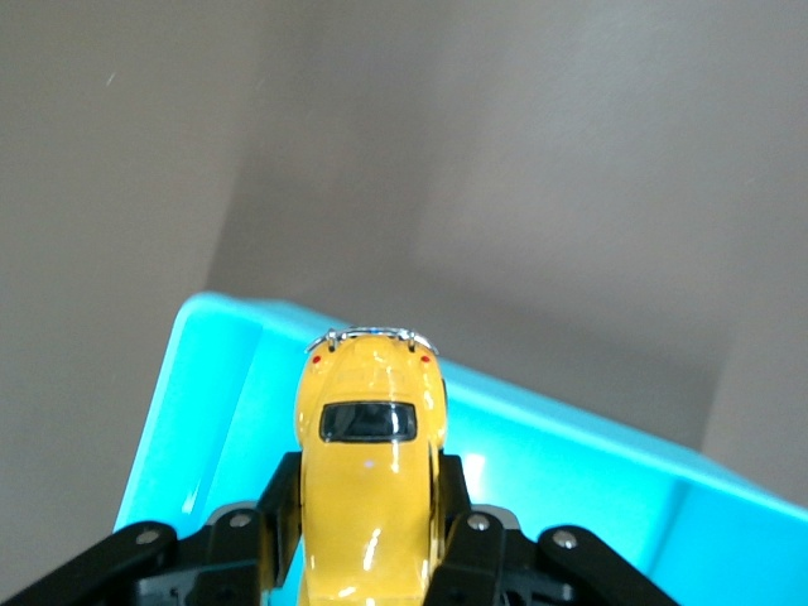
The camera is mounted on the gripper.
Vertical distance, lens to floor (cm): 31.0
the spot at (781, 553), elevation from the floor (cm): 7.2
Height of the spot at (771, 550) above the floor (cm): 6.8
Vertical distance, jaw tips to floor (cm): 15.3
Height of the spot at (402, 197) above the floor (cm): 0.0
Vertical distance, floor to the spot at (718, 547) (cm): 3.9
